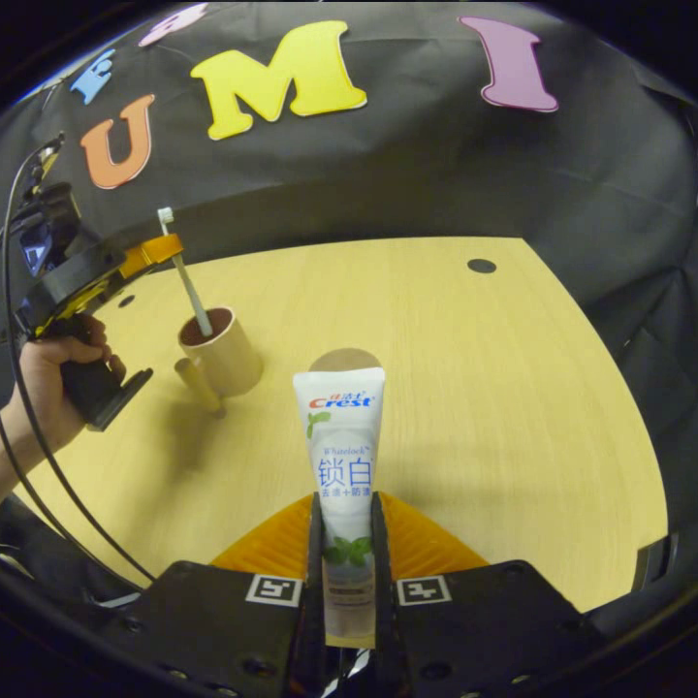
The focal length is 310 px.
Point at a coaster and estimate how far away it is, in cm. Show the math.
Position in the image: (344, 360)
Endpoints: (317, 359), (377, 359)
Apparent size = 377 - 317 = 60 px
Actual size ≈ 7.2 cm
Distance from the camera = focal length · actual size / apparent size = 310 · 7.2 / 60 = 37.2 cm
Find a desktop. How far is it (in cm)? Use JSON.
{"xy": [488, 407], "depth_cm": 29.7}
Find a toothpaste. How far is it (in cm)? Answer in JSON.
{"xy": [344, 465], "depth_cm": 13.0}
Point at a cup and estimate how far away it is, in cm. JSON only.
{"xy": [221, 351], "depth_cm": 29.6}
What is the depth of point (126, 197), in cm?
54.4
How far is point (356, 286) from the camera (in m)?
0.492
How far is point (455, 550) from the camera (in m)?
0.085
